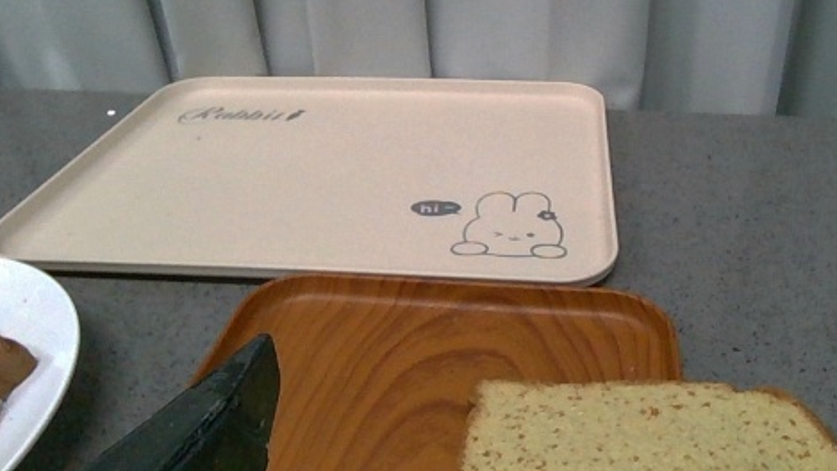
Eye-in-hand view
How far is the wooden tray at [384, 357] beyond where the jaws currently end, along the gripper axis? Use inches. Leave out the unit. 7.4
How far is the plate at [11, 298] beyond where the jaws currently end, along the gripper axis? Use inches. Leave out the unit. 8.0
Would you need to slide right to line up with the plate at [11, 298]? No
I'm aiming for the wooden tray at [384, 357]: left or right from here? left
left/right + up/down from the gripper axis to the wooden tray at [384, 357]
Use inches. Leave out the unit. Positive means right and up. [-2.6, -7.1]
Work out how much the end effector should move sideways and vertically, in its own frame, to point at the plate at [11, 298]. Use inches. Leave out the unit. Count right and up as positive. [-10.0, -6.1]
